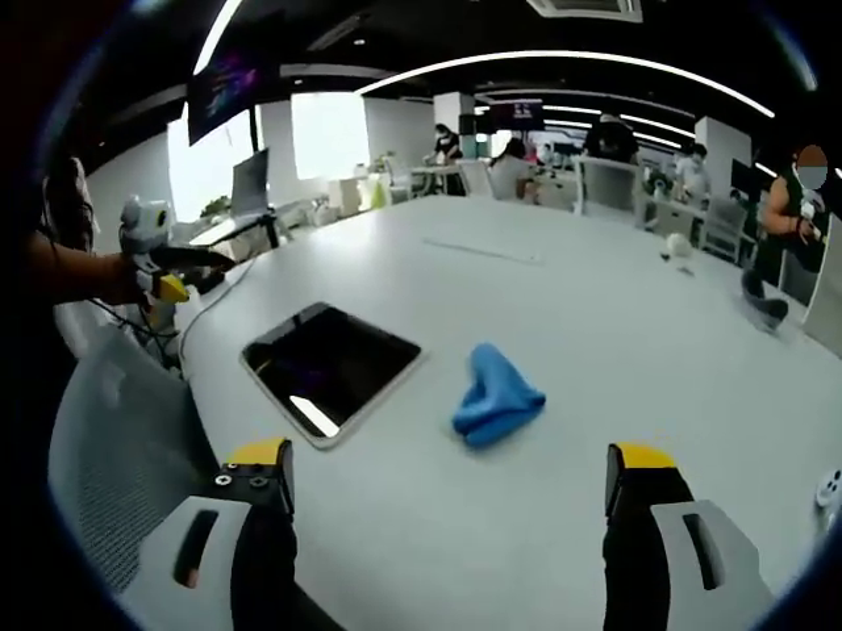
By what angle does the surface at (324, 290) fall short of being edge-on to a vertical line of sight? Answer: 90 degrees.
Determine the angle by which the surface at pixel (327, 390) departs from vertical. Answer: 89 degrees.
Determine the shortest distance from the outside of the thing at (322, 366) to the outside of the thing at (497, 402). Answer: 5.9 cm.
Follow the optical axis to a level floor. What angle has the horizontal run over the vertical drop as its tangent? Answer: 57 degrees.
